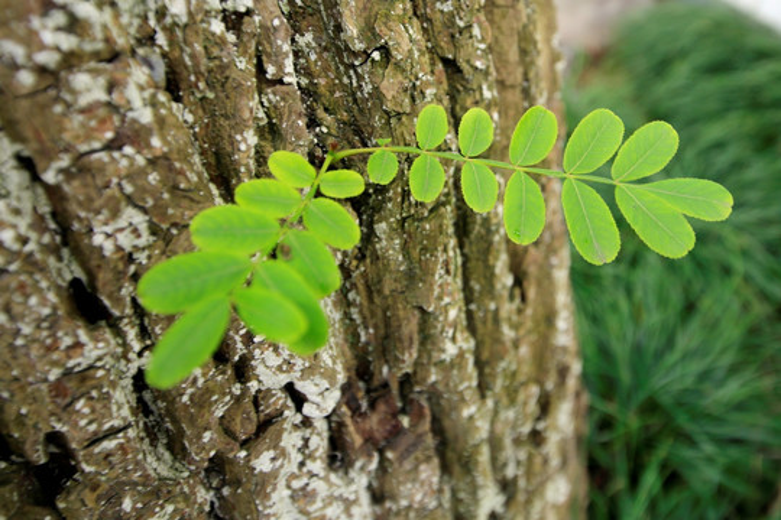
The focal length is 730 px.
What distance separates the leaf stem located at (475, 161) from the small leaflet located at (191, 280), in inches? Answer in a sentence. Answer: As the crow flies, the leaf stem located at (475, 161) to the small leaflet located at (191, 280) is 3.3 inches.
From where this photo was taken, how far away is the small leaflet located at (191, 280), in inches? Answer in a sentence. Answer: The small leaflet located at (191, 280) appears at a camera distance of 6.2 inches.
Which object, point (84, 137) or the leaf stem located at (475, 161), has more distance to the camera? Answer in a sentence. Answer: Ranking point (84, 137) and the leaf stem located at (475, 161) by depth, the farther comes out as the leaf stem located at (475, 161).
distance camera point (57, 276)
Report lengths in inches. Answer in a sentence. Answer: Looking through the camera, point (57, 276) is about 7.0 inches away.
